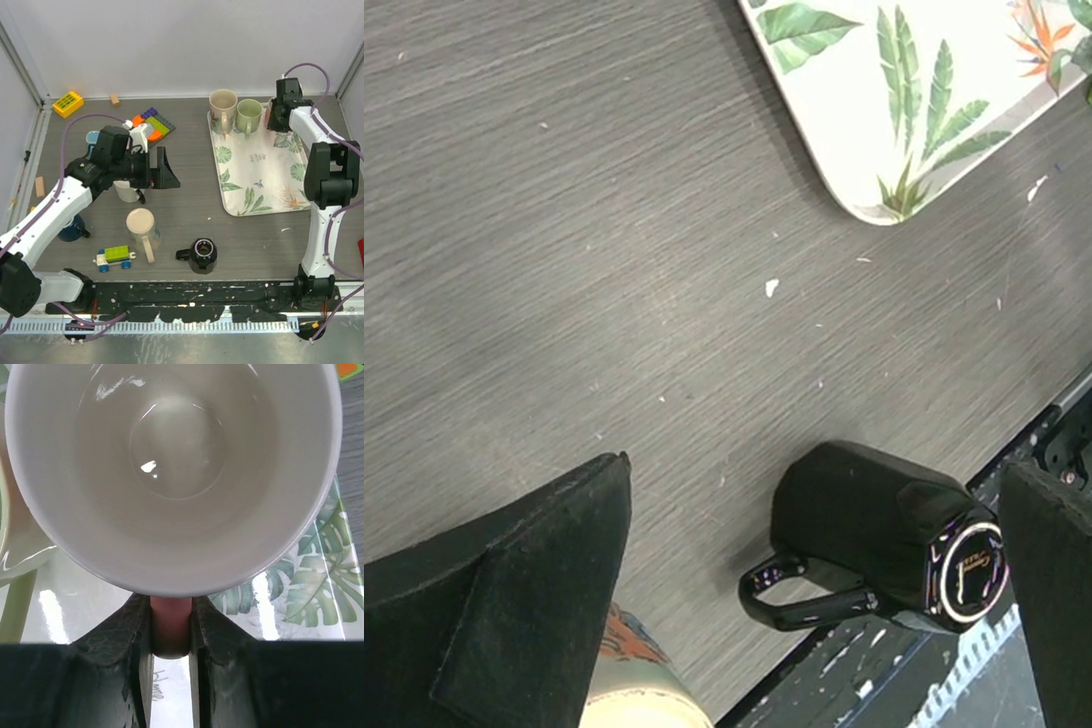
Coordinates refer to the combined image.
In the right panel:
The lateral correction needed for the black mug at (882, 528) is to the right.
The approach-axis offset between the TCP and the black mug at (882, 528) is 7 cm.
